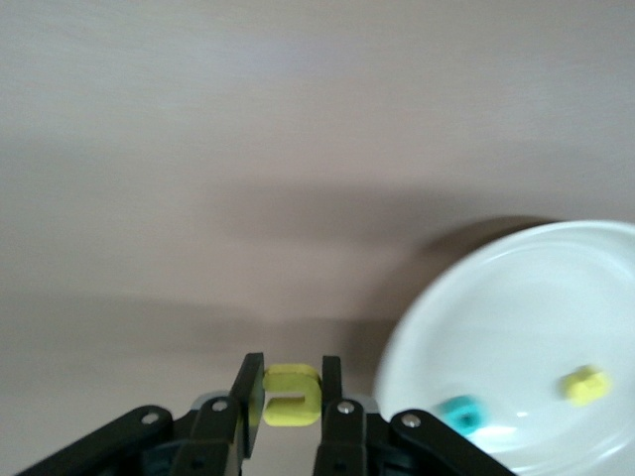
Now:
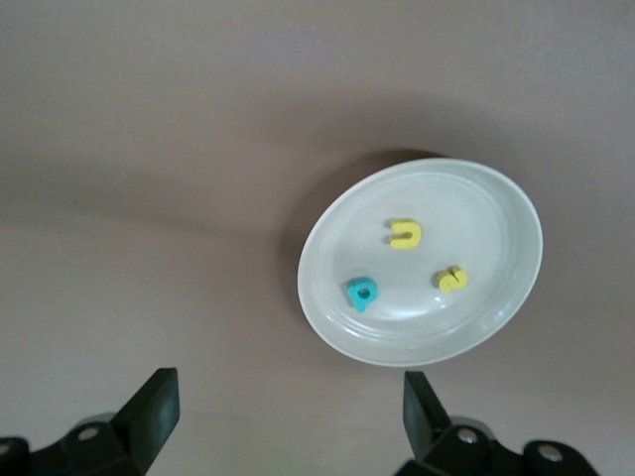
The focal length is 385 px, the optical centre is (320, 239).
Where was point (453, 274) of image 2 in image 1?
[589, 376]
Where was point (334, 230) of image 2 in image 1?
[420, 337]
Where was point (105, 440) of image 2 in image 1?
on the gripper
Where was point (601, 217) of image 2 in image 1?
out of view
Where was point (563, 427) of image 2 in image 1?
out of view
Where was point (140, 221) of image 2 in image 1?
[160, 355]
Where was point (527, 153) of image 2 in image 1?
out of view
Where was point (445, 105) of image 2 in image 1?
[543, 157]
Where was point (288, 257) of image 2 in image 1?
[358, 380]
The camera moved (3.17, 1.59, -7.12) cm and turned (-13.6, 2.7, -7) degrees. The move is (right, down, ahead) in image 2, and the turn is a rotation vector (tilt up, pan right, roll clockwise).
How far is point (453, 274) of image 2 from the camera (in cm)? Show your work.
Same point in image 1: (589, 376)
Lens distortion: small
With the camera's turn undone = (589, 376) rotated by (13.6, -2.7, 7) degrees = (536, 304)
Disparity in x = 536 - 453 = 83 px
Pixels from centre = 536 - 320 = 216 px
Depth = (focal length * move right - pixels from centre * move ahead) / disparity = (385 * 3.17 - 216 * (-7.12)) / 83 = (1220.45 - (-1537.92)) / 83 = 2758.37 / 83 = 33.2 cm
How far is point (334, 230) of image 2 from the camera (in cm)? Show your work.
Same point in image 1: (420, 337)
Lens distortion: small
With the camera's turn undone = (420, 337) rotated by (13.6, -2.7, 7) degrees = (391, 253)
Disparity in x = 391 - 334 = 57 px
Pixels from centre = 391 - 320 = 71 px
Depth = (focal length * move right - pixels from centre * move ahead) / disparity = (385 * 3.17 - 71 * (-7.12)) / 57 = (1220.45 - (-505.52)) / 57 = 1725.97 / 57 = 30.3 cm
